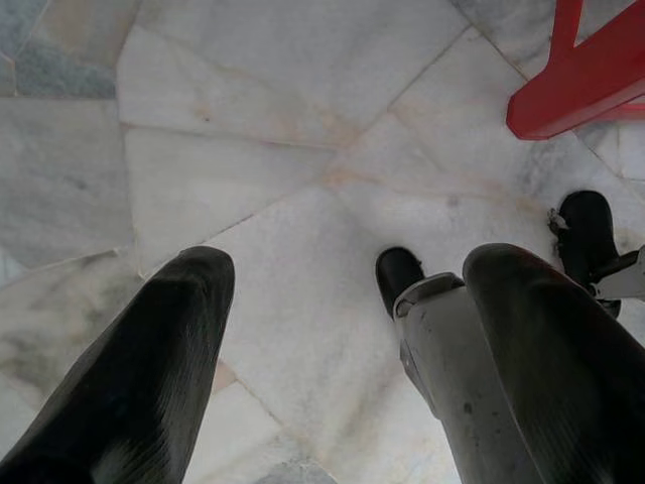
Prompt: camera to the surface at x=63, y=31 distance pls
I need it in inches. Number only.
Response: 25.5

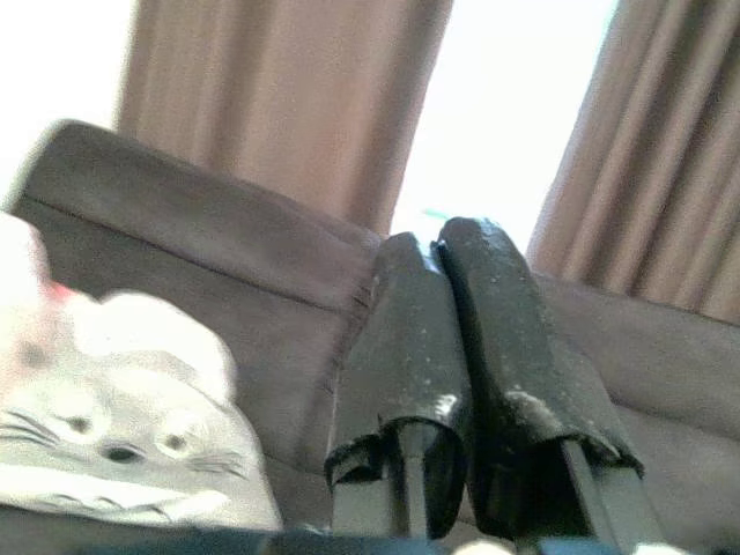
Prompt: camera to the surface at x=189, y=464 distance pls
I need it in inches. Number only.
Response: 25.8

